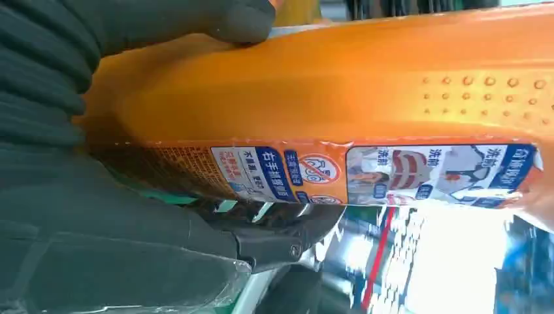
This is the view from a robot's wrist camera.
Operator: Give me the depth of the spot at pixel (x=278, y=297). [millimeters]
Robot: 802 mm
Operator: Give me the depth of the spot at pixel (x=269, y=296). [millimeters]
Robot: 811 mm
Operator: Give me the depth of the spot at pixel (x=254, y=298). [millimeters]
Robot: 768 mm
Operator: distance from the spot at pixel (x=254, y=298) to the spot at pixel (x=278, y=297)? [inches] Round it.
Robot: 3 in
